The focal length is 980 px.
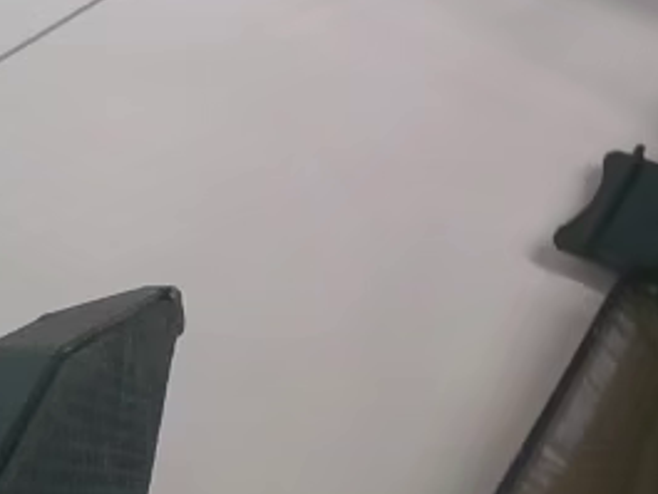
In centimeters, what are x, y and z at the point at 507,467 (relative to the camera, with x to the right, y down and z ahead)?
(3.3, 4.1, 17.8)

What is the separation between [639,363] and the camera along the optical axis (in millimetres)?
188

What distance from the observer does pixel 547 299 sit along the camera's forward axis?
0.669 feet

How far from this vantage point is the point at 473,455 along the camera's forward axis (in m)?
0.184

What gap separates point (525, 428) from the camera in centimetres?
18.5

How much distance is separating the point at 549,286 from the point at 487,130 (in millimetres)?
51

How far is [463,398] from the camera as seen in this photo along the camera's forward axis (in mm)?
193

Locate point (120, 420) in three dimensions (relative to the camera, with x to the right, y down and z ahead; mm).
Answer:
(-18, 15, 85)

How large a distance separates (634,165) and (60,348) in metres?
0.166

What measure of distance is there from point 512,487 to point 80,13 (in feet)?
0.645

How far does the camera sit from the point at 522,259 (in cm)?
21.2

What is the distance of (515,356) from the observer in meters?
0.196

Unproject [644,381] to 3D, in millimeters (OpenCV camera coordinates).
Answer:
(61, 26, 185)

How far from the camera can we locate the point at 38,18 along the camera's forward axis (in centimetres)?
29.6

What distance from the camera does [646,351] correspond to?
0.621 ft
